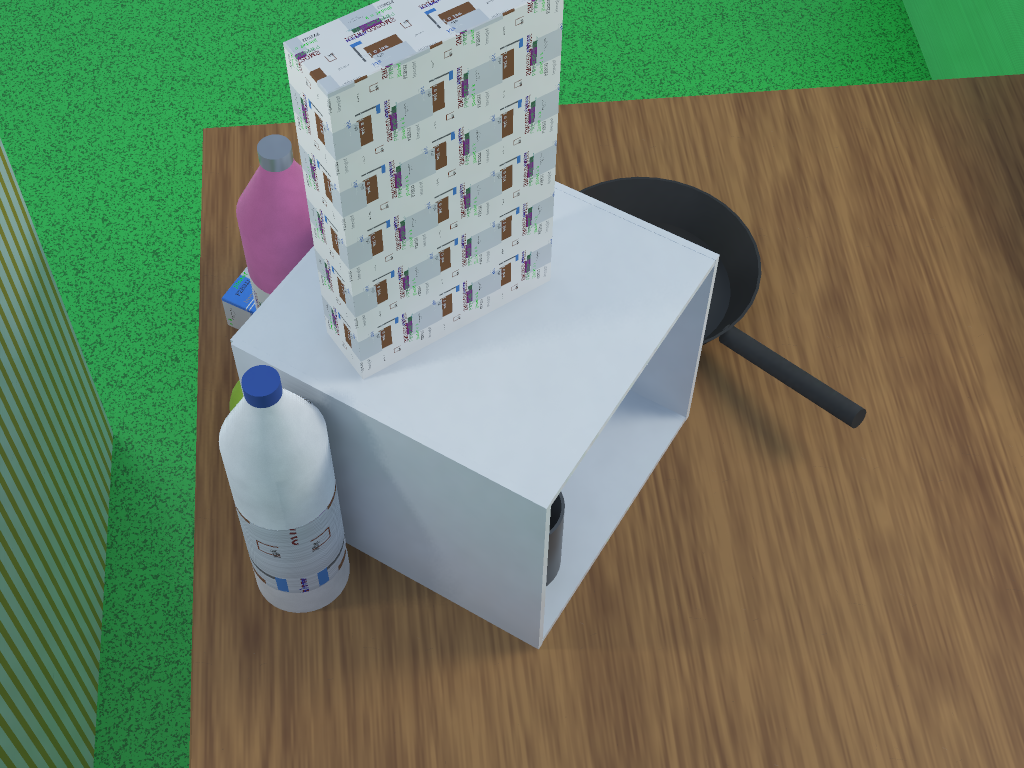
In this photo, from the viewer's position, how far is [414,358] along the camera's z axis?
123.9 cm

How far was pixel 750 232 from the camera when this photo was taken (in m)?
1.60

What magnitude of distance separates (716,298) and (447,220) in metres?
0.53

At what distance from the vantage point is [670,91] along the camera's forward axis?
8.789ft

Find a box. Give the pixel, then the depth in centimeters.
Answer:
(427, 164), 107.5 centimeters

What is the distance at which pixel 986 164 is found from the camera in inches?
67.63

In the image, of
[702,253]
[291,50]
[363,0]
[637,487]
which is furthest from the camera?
[363,0]

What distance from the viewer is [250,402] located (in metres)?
1.16

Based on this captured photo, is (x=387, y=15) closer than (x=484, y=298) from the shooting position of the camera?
Yes

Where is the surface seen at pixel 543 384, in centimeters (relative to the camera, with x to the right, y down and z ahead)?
(2.6, 0.0, 122.5)

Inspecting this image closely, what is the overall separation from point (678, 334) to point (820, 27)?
5.115 ft

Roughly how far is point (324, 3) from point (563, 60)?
470 mm

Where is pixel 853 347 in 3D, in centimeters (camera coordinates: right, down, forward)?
(35.8, -3.8, 156.6)

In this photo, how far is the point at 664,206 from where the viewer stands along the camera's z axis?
5.410 ft

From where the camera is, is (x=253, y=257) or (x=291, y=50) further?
(x=253, y=257)

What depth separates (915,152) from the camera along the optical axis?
1.73 metres

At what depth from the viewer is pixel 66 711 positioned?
183.3 centimetres

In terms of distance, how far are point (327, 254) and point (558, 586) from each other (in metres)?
0.42
